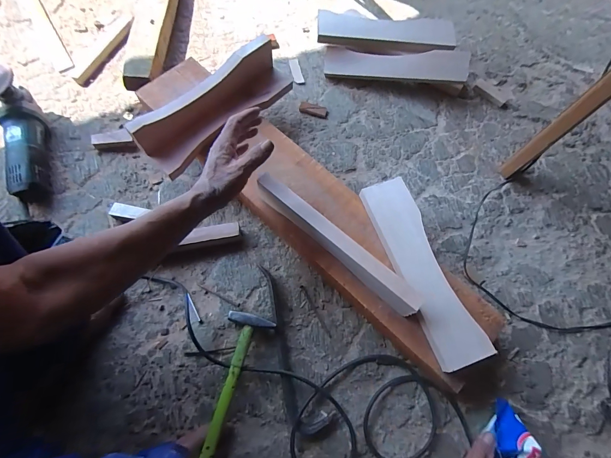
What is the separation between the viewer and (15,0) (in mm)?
837

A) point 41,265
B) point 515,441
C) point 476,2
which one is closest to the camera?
point 41,265

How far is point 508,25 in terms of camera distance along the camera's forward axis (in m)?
0.877

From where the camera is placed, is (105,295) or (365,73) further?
(365,73)

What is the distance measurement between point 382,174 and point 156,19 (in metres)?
0.640

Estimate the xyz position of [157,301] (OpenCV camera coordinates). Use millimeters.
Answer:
(-275, 136, 586)

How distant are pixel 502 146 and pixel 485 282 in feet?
1.107

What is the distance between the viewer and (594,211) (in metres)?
0.675

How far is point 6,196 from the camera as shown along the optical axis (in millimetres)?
646

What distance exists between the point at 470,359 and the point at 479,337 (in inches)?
1.46

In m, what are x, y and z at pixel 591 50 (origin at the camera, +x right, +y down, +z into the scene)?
(0.764, -0.476, 0.840)

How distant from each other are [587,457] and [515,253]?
34.9 cm

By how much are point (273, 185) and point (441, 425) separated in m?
0.482

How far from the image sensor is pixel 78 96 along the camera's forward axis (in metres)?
0.746

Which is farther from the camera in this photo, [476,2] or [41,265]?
[476,2]

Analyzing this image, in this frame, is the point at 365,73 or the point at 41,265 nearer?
the point at 41,265

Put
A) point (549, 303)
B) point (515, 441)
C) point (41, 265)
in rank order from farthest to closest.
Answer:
point (549, 303) → point (515, 441) → point (41, 265)

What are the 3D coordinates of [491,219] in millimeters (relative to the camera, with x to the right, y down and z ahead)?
(393, -20, 665)

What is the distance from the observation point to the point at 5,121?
2.079ft

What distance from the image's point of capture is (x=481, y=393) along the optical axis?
53.8 centimetres

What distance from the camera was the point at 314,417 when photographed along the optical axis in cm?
51.7

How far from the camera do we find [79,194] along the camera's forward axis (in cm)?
65.5

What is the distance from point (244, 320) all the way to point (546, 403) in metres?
0.538
